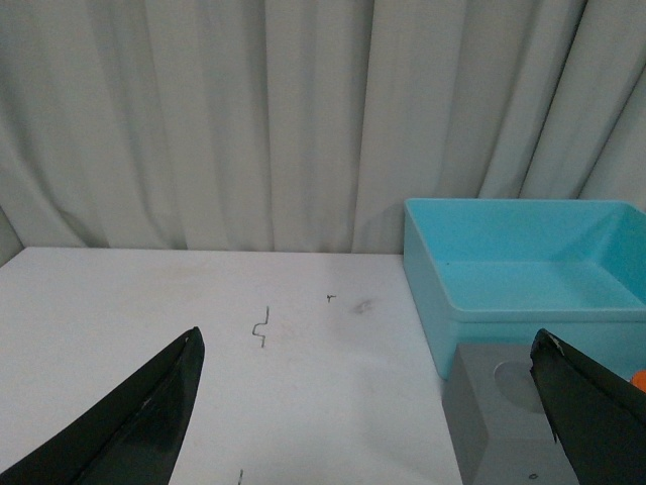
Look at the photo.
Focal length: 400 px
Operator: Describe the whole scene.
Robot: A white table with a few dark marks on it stands in front of a pale grey curtain. On the right are an open light blue bin and a grey block with a round recess, with a bit of something orange at the edge. Two dark gripper fingers reach in from the lower left and lower right.
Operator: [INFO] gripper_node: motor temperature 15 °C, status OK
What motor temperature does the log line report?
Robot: 15 °C
Operator: Compute the depth of the round-recess cube @ 500,413 in camera coordinates.
Robot: around 11.4 in
Operator: What is the distance between the camera and pixel 19,346?
Robot: around 18.0 in
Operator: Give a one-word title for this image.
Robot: Tabletop
Operator: Depth reading at the blue box @ 525,273?
Robot: around 22.9 in
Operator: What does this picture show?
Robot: It shows a robot gripper's view of a white tabletop with a light blue bin and a grey block on the right side.
